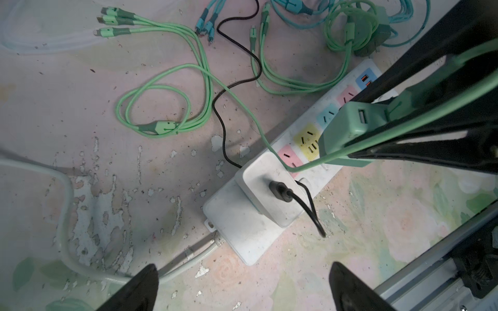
I need the offset from my fingertips to the white adapter at 263,170 along my own left/right, up/down and forward/back axes.
Options: right: 1.8 centimetres, up: 2.7 centimetres, forward: 5.9 centimetres | right: 1.8 centimetres, down: 2.7 centimetres, forward: 5.9 centimetres
right: 1.8 centimetres, up: 2.7 centimetres, forward: 5.9 centimetres

What's the approach distance from the fingertips to the white power strip at 248,230?
Options: 4.1 centimetres | 2.2 centimetres | 7.6 centimetres | 14.1 centimetres
7.6 centimetres

how much to nudge the hand left or right for the white power strip at 248,230
Right: 0.8 centimetres.

